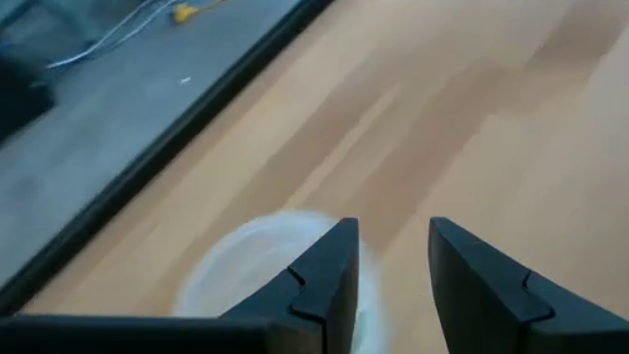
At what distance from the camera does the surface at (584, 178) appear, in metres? 0.255 m
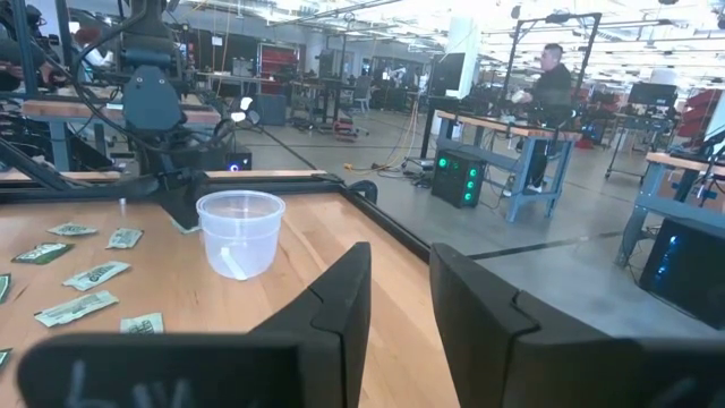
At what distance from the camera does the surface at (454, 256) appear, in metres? 0.094 m
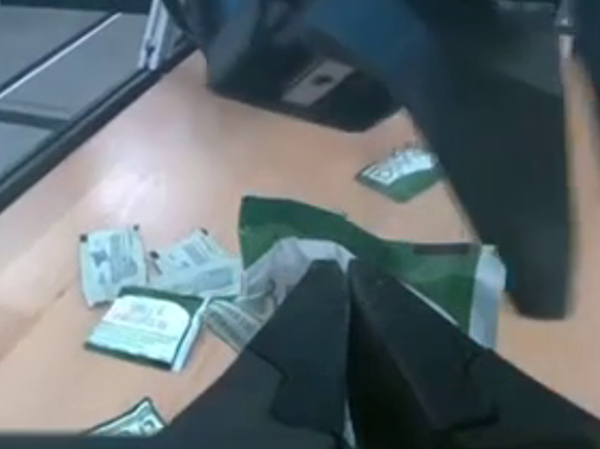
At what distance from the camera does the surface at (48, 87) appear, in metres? 2.366 m
